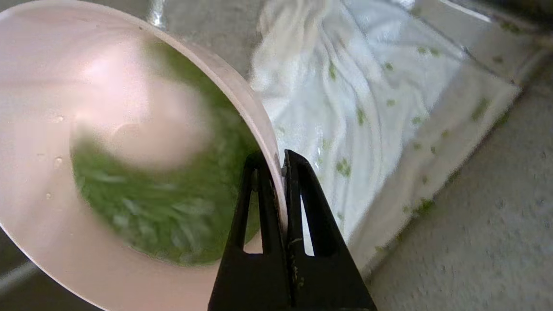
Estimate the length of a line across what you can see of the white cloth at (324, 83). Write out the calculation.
Actual span ~ 26.4 cm
Opposite edges: (258, 28), (444, 183)
Span in the image = sqrt((444 - 258)**2 + (183 - 28)**2) = 242 px
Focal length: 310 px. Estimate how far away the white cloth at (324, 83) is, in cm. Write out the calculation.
Depth = focal length * actual span / span in the image = 310 * 26.4 / 242 = 33.8 cm
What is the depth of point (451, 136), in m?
0.317
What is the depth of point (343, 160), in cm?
36.2
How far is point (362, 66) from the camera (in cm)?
33.4
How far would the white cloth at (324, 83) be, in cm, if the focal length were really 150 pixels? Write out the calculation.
Depth = focal length * actual span / span in the image = 150 * 26.4 / 242 = 16.4 cm
